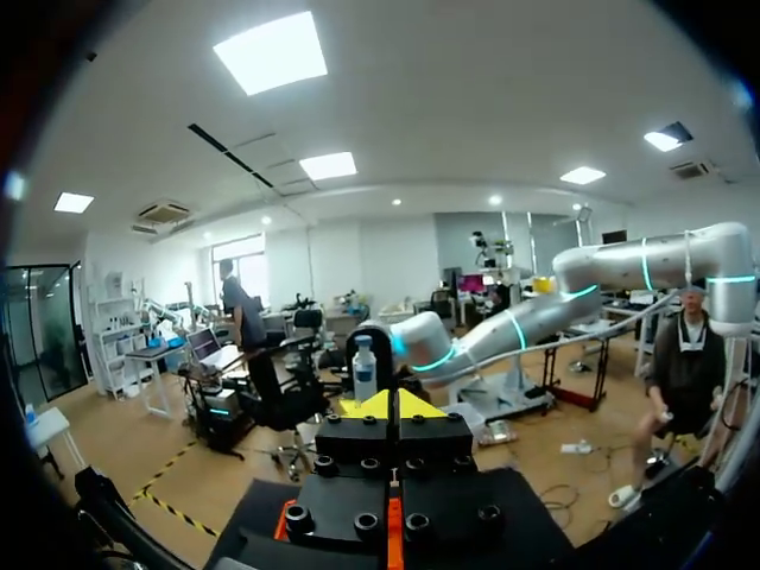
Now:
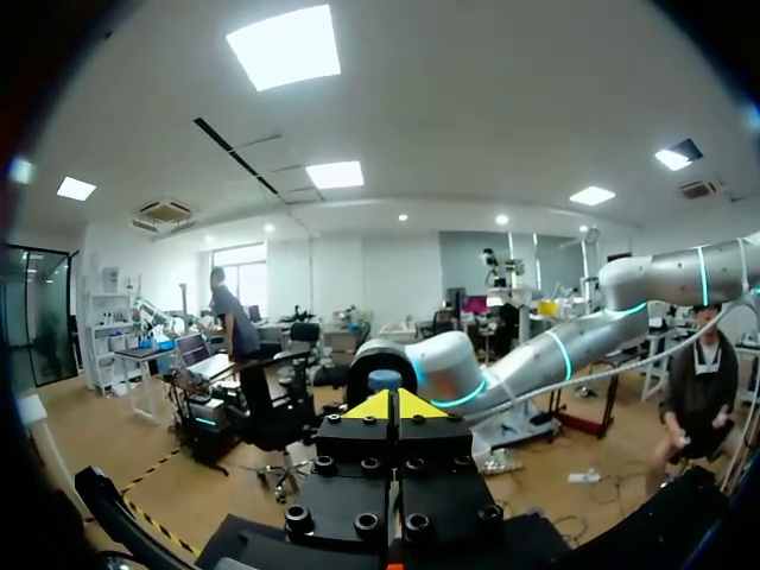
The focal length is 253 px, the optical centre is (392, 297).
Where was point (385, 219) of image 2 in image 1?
[379, 204]
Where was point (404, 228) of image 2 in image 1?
[399, 212]
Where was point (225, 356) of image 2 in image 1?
[234, 347]
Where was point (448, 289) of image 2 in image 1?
[444, 269]
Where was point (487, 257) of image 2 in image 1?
[476, 239]
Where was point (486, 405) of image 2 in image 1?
[453, 369]
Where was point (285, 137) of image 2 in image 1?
[278, 135]
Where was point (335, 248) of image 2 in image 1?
[332, 235]
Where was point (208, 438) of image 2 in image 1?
[222, 427]
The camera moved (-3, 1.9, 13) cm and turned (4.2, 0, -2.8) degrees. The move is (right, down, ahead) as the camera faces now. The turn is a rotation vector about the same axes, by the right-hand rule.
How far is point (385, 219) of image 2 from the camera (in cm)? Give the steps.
In image 1: (379, 204)
Lens distortion: small
With the camera's turn undone = (379, 204) rotated by (-4.2, 0, 2.8) degrees = (383, 224)
Parallax in y = 224 - 219 = 5 px, too small to triangulate
Estimated depth ~ 413.6 cm
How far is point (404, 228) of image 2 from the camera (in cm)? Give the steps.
In image 1: (399, 212)
Lens distortion: small
With the camera's turn undone = (399, 212) rotated by (-4.2, 0, 2.8) degrees = (402, 233)
Parallax in y = 233 - 228 = 5 px, too small to triangulate
Estimated depth ~ 482.3 cm
